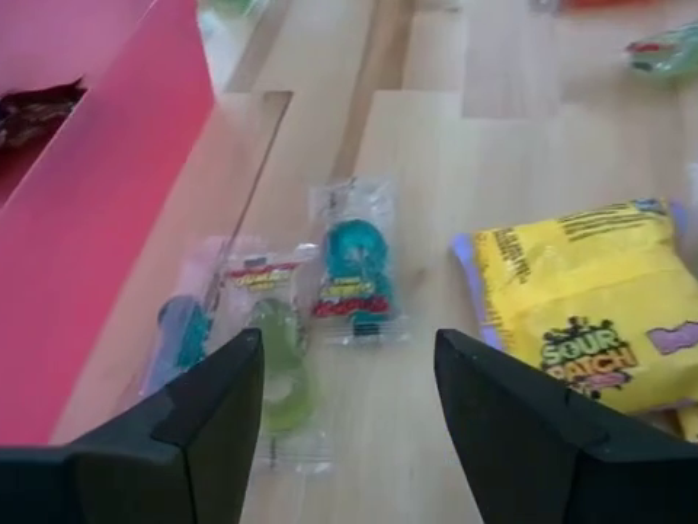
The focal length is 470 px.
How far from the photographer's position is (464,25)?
0.268 m

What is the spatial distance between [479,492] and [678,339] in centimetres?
8.1

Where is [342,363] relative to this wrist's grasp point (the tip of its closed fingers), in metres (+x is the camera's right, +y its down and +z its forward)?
(-0.003, 0.014, 0.052)

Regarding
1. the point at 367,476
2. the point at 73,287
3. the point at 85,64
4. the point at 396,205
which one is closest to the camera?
the point at 367,476

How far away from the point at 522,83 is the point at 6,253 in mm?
226

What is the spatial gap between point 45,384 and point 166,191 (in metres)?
0.102

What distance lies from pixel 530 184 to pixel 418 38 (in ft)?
0.397

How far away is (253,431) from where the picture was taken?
9.0 cm

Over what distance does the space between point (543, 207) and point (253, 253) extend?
0.116 meters

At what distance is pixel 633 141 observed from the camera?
0.666ft

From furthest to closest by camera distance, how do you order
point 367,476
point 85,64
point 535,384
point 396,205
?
point 85,64 > point 396,205 > point 367,476 > point 535,384

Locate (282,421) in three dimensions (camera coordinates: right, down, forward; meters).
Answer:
(-0.022, 0.052, 0.152)

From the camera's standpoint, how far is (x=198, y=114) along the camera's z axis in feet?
0.789

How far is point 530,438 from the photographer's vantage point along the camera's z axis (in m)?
0.070

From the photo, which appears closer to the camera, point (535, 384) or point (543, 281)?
point (535, 384)

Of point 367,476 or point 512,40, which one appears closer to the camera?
point 367,476

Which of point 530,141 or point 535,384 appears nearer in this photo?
point 535,384

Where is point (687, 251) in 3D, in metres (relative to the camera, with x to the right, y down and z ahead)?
(0.111, -0.004, 0.164)

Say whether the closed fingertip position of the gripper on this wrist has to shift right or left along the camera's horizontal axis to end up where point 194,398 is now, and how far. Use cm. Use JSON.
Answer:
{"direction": "left", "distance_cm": 2.4}

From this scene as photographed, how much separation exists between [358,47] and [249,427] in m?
0.239

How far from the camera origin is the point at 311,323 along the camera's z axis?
0.171 meters

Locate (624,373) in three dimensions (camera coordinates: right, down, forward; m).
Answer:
(0.073, 0.030, 0.132)

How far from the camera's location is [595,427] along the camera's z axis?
6.5 centimetres

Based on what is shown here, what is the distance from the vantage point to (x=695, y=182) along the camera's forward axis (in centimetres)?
18.5

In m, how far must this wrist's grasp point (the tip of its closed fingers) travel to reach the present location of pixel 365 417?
0.050

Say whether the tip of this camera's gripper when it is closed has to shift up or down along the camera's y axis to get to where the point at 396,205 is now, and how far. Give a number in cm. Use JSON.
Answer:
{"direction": "up", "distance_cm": 4.3}

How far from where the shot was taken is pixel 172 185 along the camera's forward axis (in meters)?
0.222
